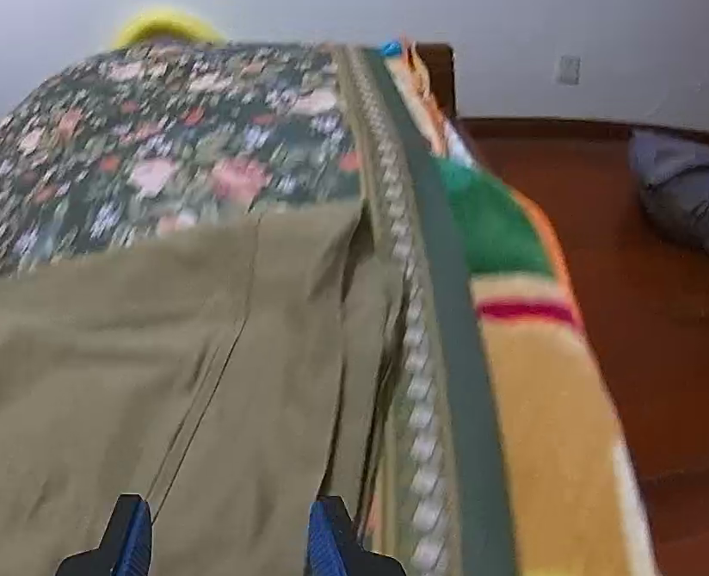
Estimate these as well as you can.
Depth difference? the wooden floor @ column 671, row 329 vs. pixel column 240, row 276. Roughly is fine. Subtracting the depth of pixel column 240, row 276 from that of the wooden floor @ column 671, row 329 gives 745 mm.
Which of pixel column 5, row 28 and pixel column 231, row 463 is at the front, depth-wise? In the comparison between pixel column 5, row 28 and pixel column 231, row 463, the closer to the camera is pixel column 231, row 463.
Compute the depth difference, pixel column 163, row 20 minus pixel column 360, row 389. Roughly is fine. Relative to the camera, pixel column 163, row 20 is deeper than pixel column 360, row 389 by 1100 mm.
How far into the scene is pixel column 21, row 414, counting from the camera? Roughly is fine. The distance from the camera to pixel column 21, row 414 is 203 mm.
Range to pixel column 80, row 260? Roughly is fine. From the viewpoint of this photo, pixel column 80, row 260 is 325 mm away.
